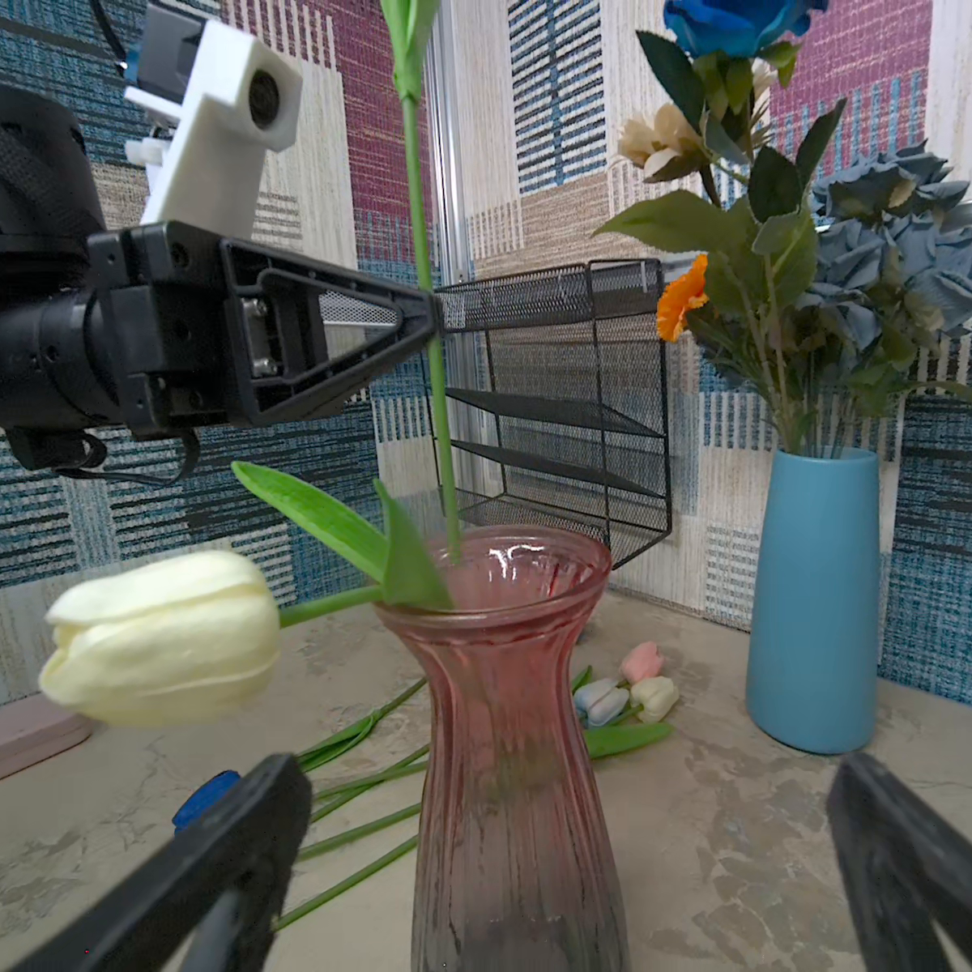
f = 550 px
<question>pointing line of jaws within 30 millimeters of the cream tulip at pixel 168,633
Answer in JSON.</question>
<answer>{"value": false}</answer>
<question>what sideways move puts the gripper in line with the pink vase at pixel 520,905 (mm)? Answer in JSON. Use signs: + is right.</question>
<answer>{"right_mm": -17}</answer>
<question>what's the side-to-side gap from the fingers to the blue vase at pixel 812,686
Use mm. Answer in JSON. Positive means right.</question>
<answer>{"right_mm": 187}</answer>
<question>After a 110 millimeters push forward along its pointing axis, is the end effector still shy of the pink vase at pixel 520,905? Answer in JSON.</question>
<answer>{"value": false}</answer>
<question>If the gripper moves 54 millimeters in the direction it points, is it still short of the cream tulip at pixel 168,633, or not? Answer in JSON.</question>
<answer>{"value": false}</answer>
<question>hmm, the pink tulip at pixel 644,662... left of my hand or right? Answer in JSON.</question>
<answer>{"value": "right"}</answer>
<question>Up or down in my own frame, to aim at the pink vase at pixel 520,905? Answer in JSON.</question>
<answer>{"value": "down"}</answer>
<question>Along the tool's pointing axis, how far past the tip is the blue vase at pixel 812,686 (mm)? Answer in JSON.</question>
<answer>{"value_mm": 239}</answer>
